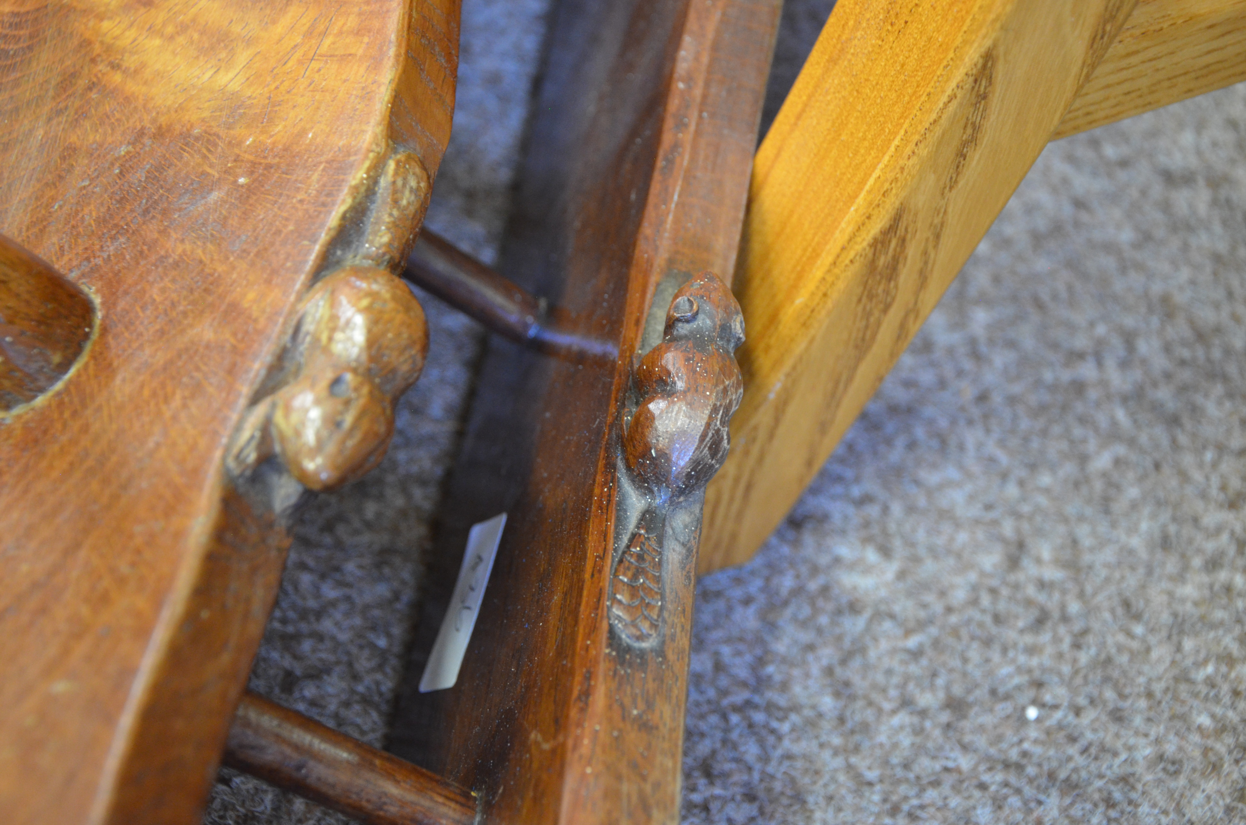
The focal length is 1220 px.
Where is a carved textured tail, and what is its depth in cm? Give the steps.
Location: (639, 582)
Endpoints: (632, 642), (648, 508)
Span in the image = sqrt((648 - 632)**2 + (642 - 508)**2) = 135 px
Real span ~ 2.8 cm
Distance = focal length * real span / span in the image = 1220 * 2.8 / 135 = 25.3 cm
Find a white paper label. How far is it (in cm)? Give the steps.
Location: (462, 606)
Endpoints: (434, 689), (495, 516)
Span in the image = sqrt((495 - 434)**2 + (689 - 516)**2) = 183 px
Real span ~ 4.9 cm
Distance = focal length * real span / span in the image = 1220 * 4.9 / 183 = 32.7 cm
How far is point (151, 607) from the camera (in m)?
0.209
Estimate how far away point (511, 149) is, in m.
0.475
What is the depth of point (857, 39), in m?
0.303
